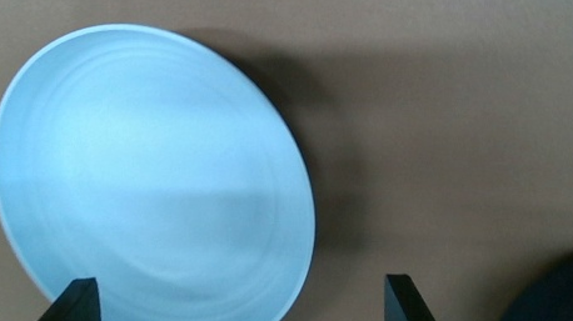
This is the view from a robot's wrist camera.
[request] Please report the left/right offset of the light blue plate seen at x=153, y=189 from the gripper.
[reply] 61mm to the left
[request] how far forward along the gripper's pointing direction is the light blue plate relative to the finger tips
[reply] 128mm
